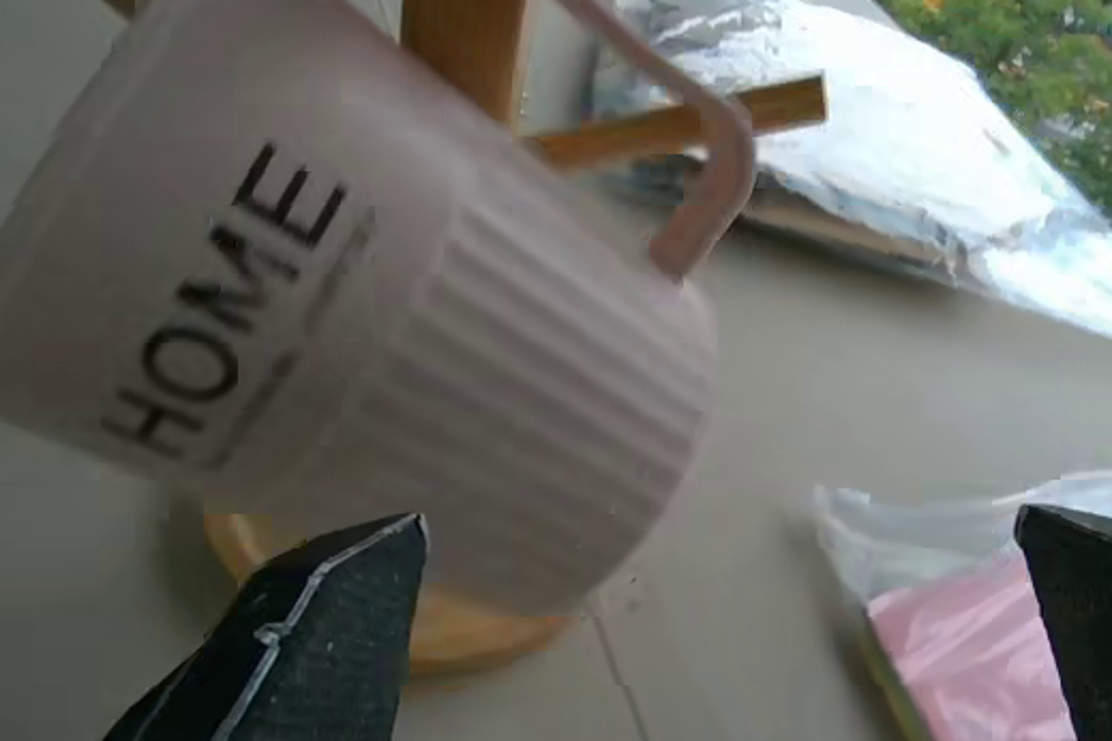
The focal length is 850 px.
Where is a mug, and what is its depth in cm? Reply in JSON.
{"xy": [307, 341], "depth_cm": 12.0}
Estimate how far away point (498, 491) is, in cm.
14.6
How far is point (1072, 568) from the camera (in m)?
0.090
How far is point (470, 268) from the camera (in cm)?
12.6
